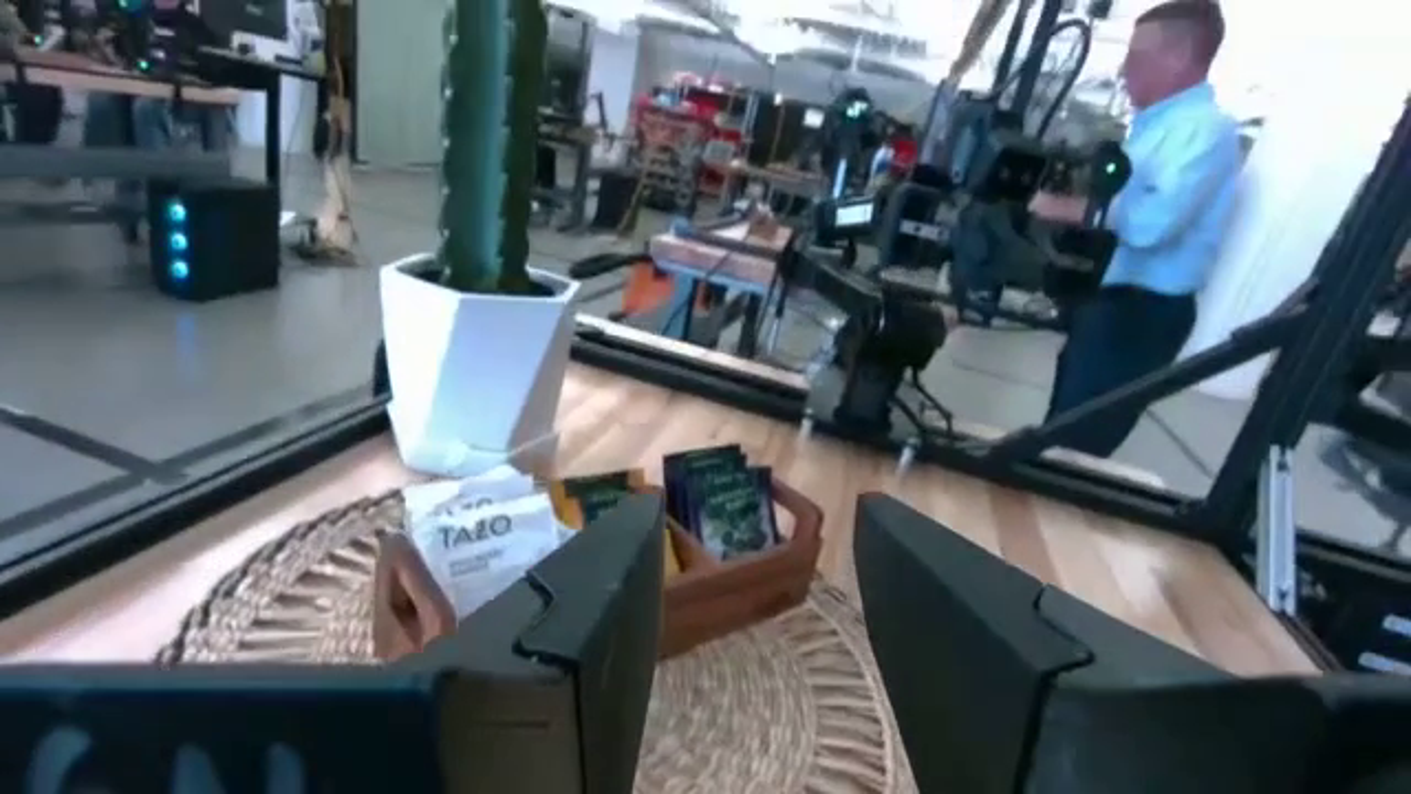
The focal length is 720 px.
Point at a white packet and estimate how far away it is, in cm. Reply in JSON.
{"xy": [481, 543], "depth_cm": 32.2}
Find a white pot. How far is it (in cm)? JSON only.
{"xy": [477, 345], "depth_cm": 49.1}
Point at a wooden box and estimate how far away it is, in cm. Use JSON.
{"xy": [722, 596], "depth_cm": 39.5}
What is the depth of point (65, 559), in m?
0.34
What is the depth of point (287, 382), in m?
2.64
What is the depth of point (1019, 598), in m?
0.07
